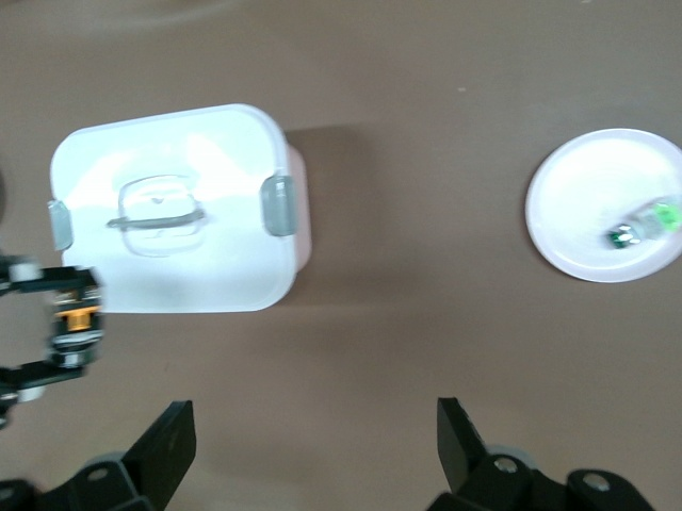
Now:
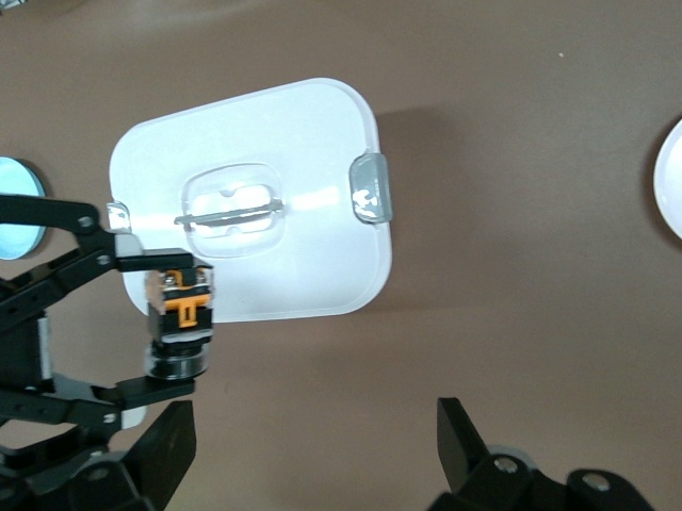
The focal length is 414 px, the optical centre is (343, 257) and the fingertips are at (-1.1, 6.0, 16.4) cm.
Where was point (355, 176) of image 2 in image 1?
[265, 194]
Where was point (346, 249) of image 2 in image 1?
[256, 257]
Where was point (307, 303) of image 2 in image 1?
[223, 301]
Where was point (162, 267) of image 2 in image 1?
[59, 286]
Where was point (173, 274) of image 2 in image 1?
[70, 290]
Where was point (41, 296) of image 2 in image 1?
out of view
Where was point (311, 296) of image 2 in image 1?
[227, 294]
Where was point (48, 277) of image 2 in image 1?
out of view
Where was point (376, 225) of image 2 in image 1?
[283, 237]
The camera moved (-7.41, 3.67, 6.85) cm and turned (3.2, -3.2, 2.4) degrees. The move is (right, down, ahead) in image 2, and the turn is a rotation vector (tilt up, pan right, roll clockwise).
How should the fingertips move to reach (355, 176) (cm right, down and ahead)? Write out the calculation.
Same point in image 1: (265, 194)
Lens distortion: small
With the camera's turn undone = (265, 194) rotated by (-3.2, 3.2, -2.4) degrees = (287, 221)
Parallax in x = 287 - 355 = -68 px
Pixels from centre = 287 - 343 = -56 px
Depth = (focal length * move right - pixels from centre * move ahead) / parallax = (414 * (-7.41) - (-56) * 6.85) / (-68) = (-3067.74 - (-383.6)) / (-68) = -2684.14 / (-68) = 39.5 cm
Right of the camera = (x - centre x) * depth / focal length = (355 - 343) * 39.5 / 414 = 1.1 cm
Down from the camera = (y - centre y) * depth / focal length = (176 - 257) * 39.5 / 414 = -7.7 cm
From the fingertips = (right, down, depth) - fingertips = (1.1, -7.7, 39.5) - (-1.1, 6.0, 16.4) = (2.2, -13.7, 23.1) cm
Between the fingers? no
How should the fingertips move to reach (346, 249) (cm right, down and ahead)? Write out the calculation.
Same point in image 1: (256, 257)
Lens distortion: small
With the camera's turn undone = (256, 257) rotated by (-3.2, 3.2, -2.4) degrees = (280, 283)
Parallax in x = 280 - 346 = -66 px
Pixels from centre = 280 - 343 = -63 px
Depth = (focal length * move right - pixels from centre * move ahead) / parallax = (414 * (-7.41) - (-63) * 6.85) / (-66) = (-3067.74 - (-431.55)) / (-66) = -2636.19 / (-66) = 39.9 cm
Right of the camera = (x - centre x) * depth / focal length = (346 - 343) * 39.9 / 414 = 0.3 cm
Down from the camera = (y - centre y) * depth / focal length = (249 - 257) * 39.9 / 414 = -0.8 cm
From the fingertips = (right, down, depth) - fingertips = (0.3, -0.8, 39.9) - (-1.1, 6.0, 16.4) = (1.4, -6.8, 23.5) cm
Between the fingers? no
